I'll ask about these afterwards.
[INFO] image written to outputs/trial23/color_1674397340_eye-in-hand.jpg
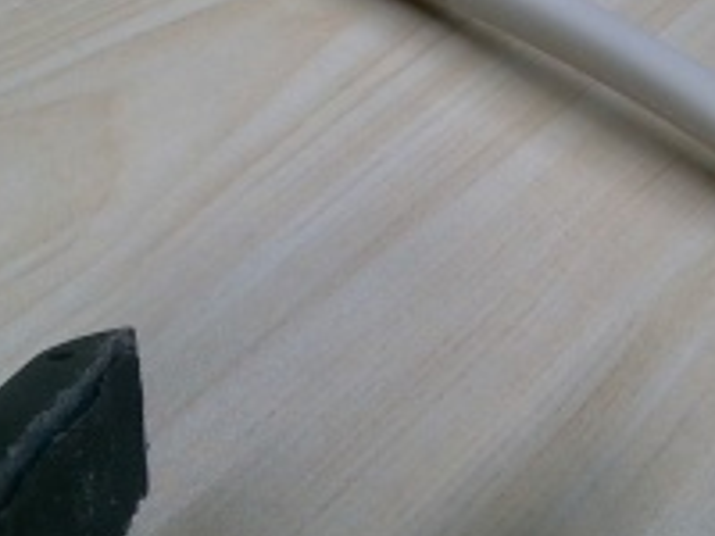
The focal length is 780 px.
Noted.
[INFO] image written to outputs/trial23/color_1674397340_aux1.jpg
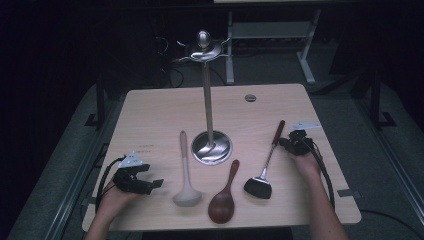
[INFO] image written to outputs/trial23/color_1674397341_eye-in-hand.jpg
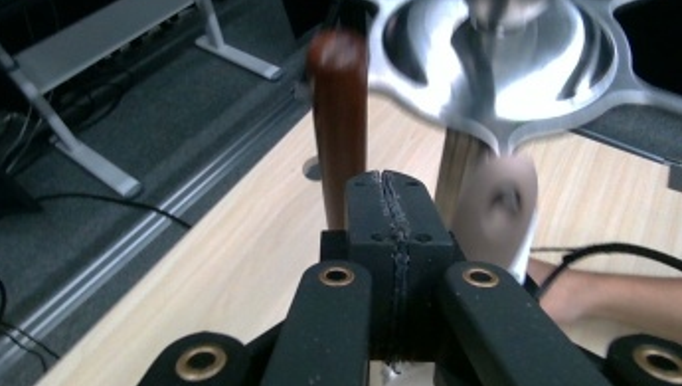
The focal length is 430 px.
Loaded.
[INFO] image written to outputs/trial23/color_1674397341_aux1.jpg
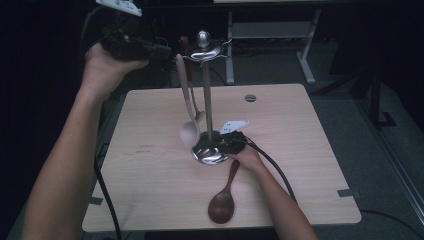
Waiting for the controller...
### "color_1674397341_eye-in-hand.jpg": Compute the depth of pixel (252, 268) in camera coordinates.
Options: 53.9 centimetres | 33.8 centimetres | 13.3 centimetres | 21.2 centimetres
53.9 centimetres

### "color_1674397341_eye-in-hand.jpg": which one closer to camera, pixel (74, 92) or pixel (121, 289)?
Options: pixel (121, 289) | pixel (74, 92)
pixel (121, 289)

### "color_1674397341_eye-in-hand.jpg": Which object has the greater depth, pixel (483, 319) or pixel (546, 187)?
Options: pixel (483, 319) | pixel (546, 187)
pixel (546, 187)

